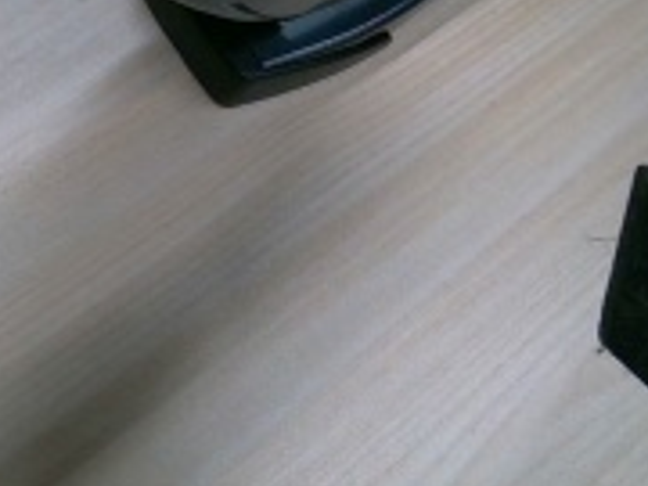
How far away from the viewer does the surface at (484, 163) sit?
210 mm
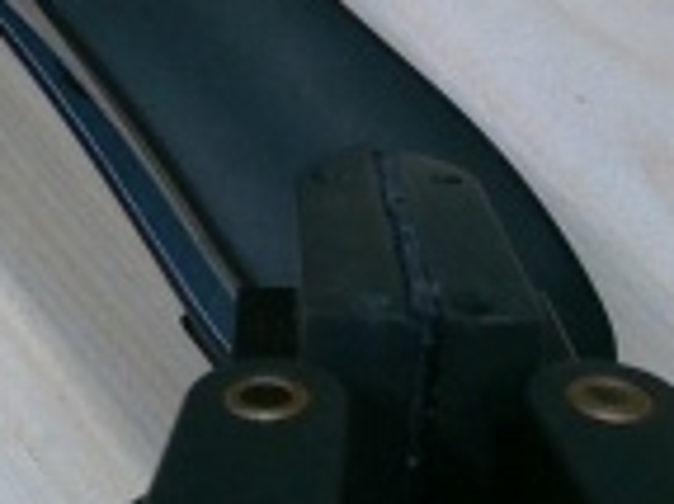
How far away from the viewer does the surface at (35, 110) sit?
200 mm
